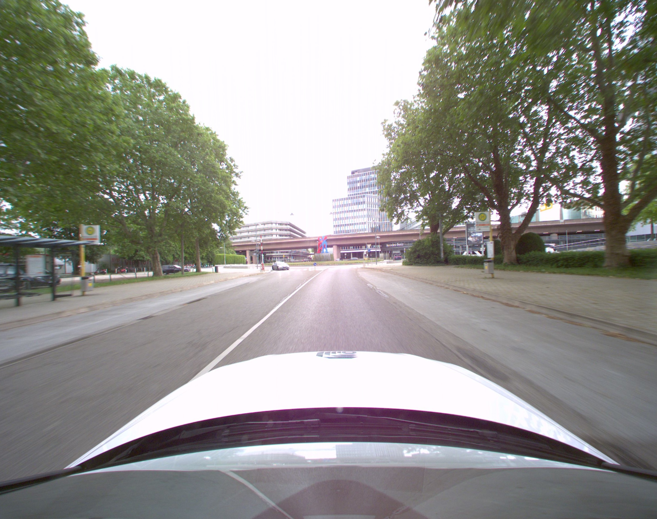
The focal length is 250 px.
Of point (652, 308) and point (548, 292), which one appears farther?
point (548, 292)

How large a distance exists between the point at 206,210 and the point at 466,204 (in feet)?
90.0

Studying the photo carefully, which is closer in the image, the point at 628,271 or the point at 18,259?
the point at 18,259

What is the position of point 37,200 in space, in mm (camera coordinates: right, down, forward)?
(-19100, -3698, 15872)

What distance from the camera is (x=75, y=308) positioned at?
872cm

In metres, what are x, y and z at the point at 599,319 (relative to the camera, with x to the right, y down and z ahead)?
(5.12, 1.17, 4.72)

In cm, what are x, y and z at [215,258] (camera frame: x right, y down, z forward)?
(-3719, 15, 7741)

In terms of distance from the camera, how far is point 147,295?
1222 cm

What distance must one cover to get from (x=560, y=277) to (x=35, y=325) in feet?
65.1

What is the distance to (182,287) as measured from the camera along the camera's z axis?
50.9ft

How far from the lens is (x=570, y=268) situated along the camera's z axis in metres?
14.5

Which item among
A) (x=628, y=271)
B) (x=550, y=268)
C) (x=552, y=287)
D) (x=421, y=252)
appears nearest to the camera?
(x=552, y=287)

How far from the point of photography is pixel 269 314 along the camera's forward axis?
22.6 feet

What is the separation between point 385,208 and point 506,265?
1911cm

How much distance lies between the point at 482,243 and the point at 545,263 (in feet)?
89.4

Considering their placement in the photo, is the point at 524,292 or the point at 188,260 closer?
the point at 524,292

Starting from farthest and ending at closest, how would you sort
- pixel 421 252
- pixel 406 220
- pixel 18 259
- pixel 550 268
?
pixel 406 220, pixel 421 252, pixel 550 268, pixel 18 259

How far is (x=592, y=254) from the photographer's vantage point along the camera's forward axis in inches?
553

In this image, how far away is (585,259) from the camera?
565 inches

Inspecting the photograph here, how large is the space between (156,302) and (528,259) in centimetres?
2376

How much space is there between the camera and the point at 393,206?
106 feet

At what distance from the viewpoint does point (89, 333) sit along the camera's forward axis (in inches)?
240

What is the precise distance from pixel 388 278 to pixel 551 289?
9.78 meters
